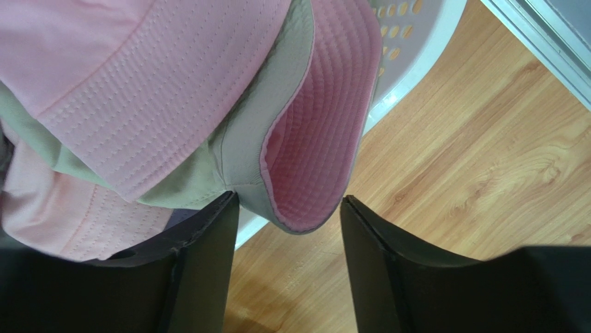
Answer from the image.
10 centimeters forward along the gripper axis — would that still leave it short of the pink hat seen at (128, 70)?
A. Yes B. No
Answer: B.
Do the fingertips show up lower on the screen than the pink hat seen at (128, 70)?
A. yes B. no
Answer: A.
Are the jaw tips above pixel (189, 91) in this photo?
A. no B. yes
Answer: A.
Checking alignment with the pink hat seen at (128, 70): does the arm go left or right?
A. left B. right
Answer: A.
